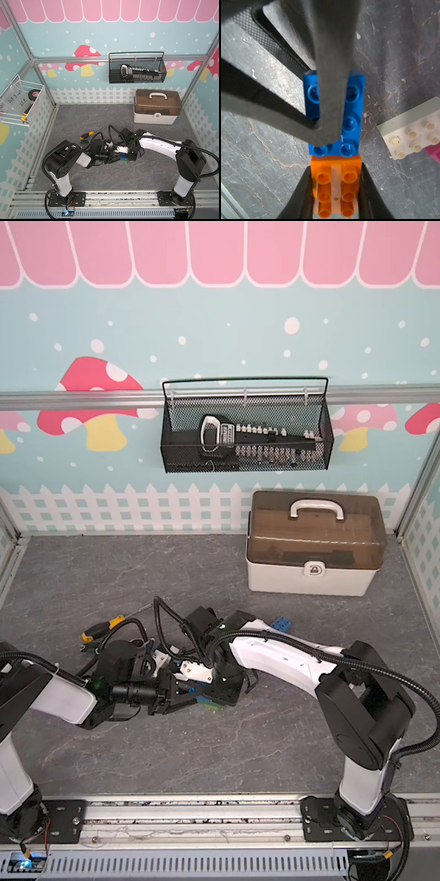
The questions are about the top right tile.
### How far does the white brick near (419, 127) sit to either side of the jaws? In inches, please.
Right by 3 in.

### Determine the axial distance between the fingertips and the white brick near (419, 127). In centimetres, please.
3 cm.

